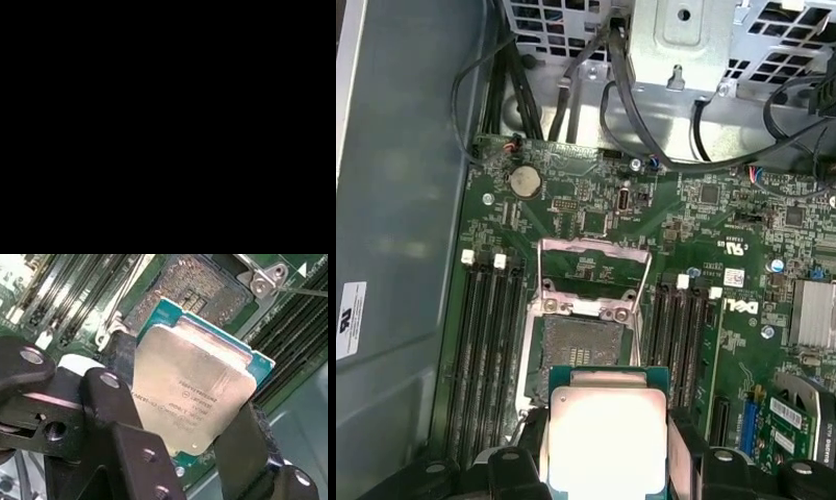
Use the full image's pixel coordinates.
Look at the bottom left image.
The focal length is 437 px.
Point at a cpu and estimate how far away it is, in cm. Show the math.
Pixel: (190, 382)
Edge pixels: (134, 353), (235, 414)
Apparent size = √((235 − 134)² + (414 − 353)²) = 118 px
True size ≈ 4.2 cm
Depth = focal length × true size ÷ apparent size = 437 × 4.2 ÷ 118 = 15.6 cm
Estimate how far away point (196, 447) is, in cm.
16.0
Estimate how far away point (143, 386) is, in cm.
14.6
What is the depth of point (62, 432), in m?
0.11
